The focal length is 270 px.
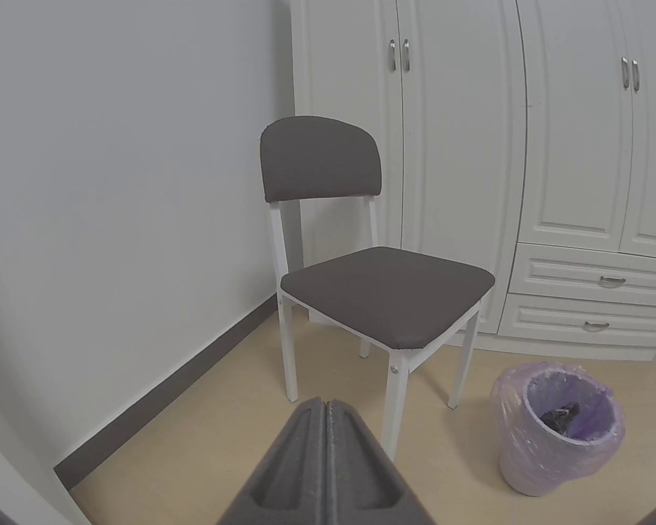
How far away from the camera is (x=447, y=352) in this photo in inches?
38.72

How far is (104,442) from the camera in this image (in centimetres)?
51.7

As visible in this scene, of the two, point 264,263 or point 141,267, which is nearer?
point 141,267

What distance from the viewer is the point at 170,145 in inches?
27.62

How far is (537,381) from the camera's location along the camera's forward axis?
0.495 metres

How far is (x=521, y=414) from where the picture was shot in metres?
0.432

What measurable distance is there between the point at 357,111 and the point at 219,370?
3.454ft

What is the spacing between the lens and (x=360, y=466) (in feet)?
0.201

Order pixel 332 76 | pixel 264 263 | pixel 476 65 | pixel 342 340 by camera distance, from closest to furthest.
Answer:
1. pixel 476 65
2. pixel 332 76
3. pixel 342 340
4. pixel 264 263

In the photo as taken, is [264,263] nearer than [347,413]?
No

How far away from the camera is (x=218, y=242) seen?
94.8cm

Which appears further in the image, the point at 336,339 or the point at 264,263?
the point at 264,263

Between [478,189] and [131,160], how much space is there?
102.9cm

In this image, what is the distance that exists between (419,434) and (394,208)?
0.718m

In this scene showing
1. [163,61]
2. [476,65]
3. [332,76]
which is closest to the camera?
[163,61]

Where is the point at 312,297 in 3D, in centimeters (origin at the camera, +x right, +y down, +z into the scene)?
(-3.0, 6.8, 52.4)

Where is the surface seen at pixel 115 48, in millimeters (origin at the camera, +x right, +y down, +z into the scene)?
(-540, -551, 464)

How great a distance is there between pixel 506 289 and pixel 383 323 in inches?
28.28

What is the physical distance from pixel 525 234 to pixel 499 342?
0.435 m

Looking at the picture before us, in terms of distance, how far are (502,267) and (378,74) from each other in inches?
30.69

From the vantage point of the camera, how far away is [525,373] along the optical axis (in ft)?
1.681

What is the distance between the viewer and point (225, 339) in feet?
3.305

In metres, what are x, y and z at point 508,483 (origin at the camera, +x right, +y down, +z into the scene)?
(0.433, 0.527, 0.461)
